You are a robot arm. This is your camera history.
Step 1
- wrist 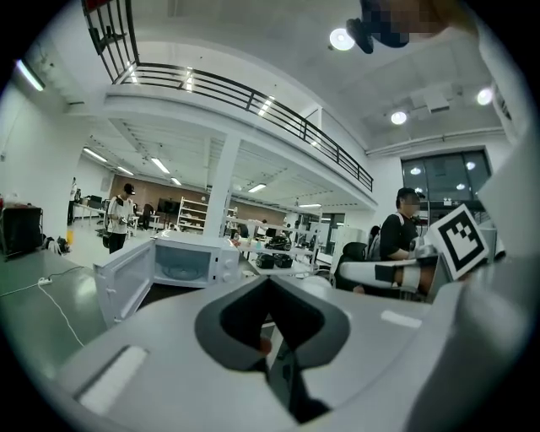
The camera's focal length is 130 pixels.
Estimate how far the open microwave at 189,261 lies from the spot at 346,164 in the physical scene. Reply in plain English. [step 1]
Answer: They're about 4.03 m apart.
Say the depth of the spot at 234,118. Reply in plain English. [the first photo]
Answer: 1.54 m from the camera.
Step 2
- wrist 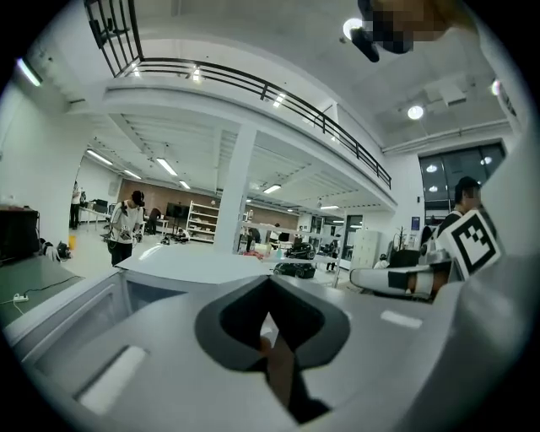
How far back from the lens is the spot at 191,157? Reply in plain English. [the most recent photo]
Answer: Approximately 2.78 m.
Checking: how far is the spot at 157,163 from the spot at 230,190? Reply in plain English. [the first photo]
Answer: My estimate is 2.51 m.
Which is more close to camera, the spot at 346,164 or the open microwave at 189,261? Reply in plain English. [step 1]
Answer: The open microwave at 189,261 sits closer.
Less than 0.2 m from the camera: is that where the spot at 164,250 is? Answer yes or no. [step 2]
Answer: no
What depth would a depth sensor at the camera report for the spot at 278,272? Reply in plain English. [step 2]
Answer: The camera is 1.88 m from the spot at 278,272.
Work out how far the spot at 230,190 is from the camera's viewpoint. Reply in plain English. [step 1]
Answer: 1.67 m from the camera.
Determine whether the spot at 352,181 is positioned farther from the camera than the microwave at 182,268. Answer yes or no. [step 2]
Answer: yes
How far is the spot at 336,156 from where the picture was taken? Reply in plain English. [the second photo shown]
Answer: Somewhere near 1.92 m.
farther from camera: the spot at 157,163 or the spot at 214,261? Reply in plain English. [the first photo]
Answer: The spot at 157,163 sits farther back.
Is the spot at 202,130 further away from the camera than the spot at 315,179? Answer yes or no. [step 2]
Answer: no
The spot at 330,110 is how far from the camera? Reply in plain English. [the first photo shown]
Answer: Roughly 2.87 m from the viewpoint.
